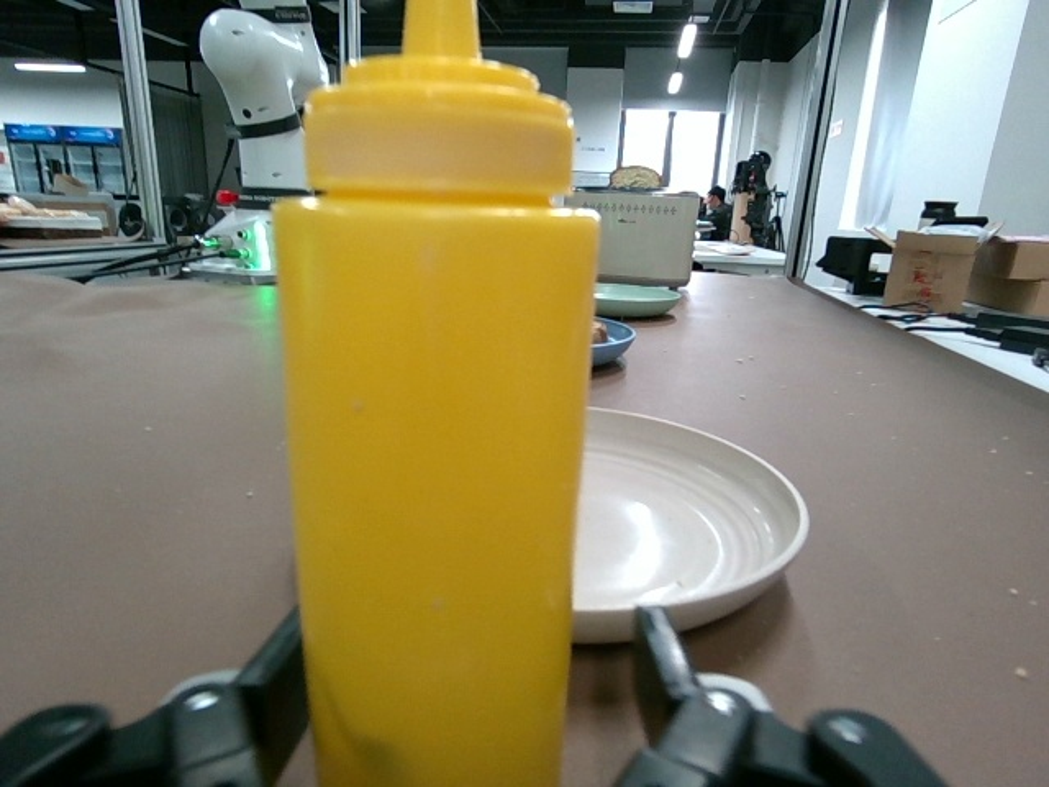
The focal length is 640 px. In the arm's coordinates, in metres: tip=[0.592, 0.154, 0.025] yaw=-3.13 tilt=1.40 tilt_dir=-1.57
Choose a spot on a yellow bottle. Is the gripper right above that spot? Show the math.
Yellow bottle: at (438, 282)
Spot straight below the gripper: (485, 722)
Error right in the image ≈ -0.004 m
Error up in the image ≈ -0.066 m, after correcting for the viewing angle (in raw pixels, the point is above the landing spot)
Image right, in the arm's axes = (cos(yaw), sin(yaw)) = (cos(-3.13), sin(-3.13)) = (-1.000, -0.012)
Image up, in the arm's axes = (-sin(yaw), cos(yaw)) = (0.012, -1.000)
Move = error right × image right + error up × image up = -0.004 × (-1.000, -0.012) + (-0.066) × (0.012, -1.000) = (0.003, 0.066) m
Goal = tip + move = (0.592, 0.154) + (0.003, 0.066) = (0.595, 0.220) m
Distance to move = √(0.003² + 0.066²) = 0.066 m
Lined up (within 0.02 m)? 0.066 ≥ 0.02, so no
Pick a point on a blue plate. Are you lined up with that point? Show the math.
Blue plate: at (607, 351)
Spot straight below the gripper: (485, 722)
Error right in the image ≈ 0.086 m
Error up in the image ≈ 0.403 m
Image right, in the arm's axes = (cos(yaw), sin(yaw)) = (cos(-3.13), sin(-3.13)) = (-1.000, -0.012)
Image up, in the arm's axes = (-sin(yaw), cos(yaw)) = (0.012, -1.000)
Move = error right × image right + error up × image up = 0.086 × (-1.000, -0.012) + 0.403 × (0.012, -1.000) = (-0.081, -0.404) m
Goal = tip + move = (0.592, 0.154) + (-0.081, -0.404) = (0.511, -0.250) m
Distance to move = √((-0.081)² + (-0.404)²) = 0.412 m
Lined up (within 0.02 m)? 0.412 ≥ 0.02, so no
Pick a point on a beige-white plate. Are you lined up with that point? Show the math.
Beige-white plate: at (694, 523)
Spot straight below the gripper: (485, 722)
Error right in the image ≈ 0.085 m
Error up in the image ≈ 0.107 m
Image right, in the arm's axes = (cos(yaw), sin(yaw)) = (cos(-3.13), sin(-3.13)) = (-1.000, -0.012)
Image up, in the arm's axes = (-sin(yaw), cos(yaw)) = (0.012, -1.000)
Move = error right × image right + error up × image up = 0.085 × (-1.000, -0.012) + 0.107 × (0.012, -1.000) = (-0.084, -0.108) m
Goal = tip + move = (0.592, 0.154) + (-0.084, -0.108) = (0.508, 0.046) m
Distance to move = √((-0.084)² + (-0.108)²) = 0.137 m
Lined up (within 0.02 m)? 0.137 ≥ 0.02, so no
